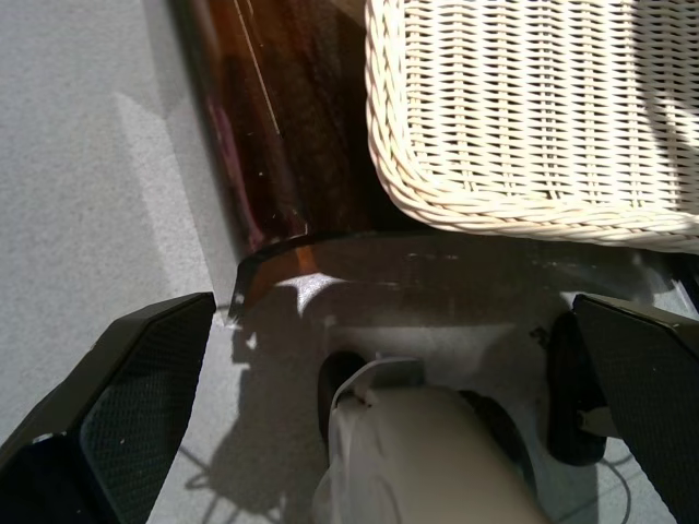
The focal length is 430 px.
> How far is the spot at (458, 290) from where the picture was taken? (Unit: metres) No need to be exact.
About 0.55 metres from the camera.
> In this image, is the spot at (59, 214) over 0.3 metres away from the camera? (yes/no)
Yes
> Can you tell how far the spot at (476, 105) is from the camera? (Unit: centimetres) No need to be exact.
Somewhere near 23 centimetres.
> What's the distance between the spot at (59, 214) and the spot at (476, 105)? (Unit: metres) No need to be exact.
My estimate is 0.49 metres.
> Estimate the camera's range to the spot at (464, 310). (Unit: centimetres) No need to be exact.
I'd say 55 centimetres.
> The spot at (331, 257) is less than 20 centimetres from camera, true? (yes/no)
No
